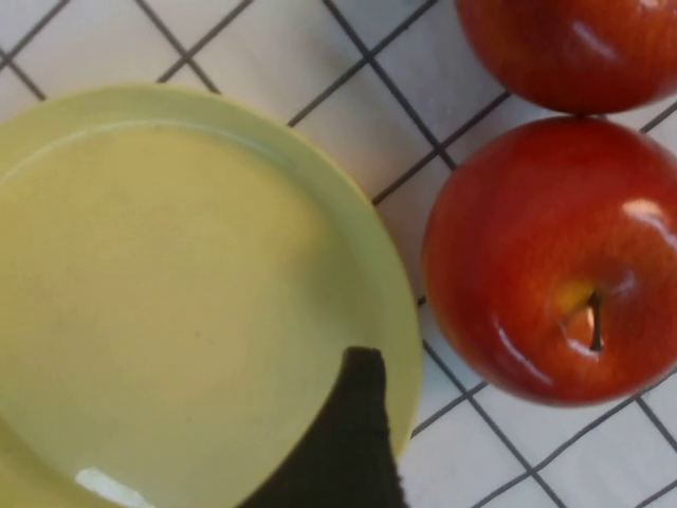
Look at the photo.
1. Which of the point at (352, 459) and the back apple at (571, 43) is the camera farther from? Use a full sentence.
Depth comparison of the point at (352, 459) and the back apple at (571, 43): the farther is the back apple at (571, 43).
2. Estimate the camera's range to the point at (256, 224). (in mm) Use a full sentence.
The estimated depth of the point at (256, 224) from the camera is 227 mm.
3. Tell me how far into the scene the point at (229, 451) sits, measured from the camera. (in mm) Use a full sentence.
The point at (229, 451) lies at roughly 248 mm from the camera.
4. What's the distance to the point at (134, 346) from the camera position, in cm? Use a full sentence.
The depth of the point at (134, 346) is 24.0 cm.
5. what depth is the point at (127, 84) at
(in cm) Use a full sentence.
Measured from the camera, the point at (127, 84) is 20.4 cm away.
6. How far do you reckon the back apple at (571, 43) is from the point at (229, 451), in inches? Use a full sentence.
Going straight from the back apple at (571, 43) to the point at (229, 451) covers 7.2 in.
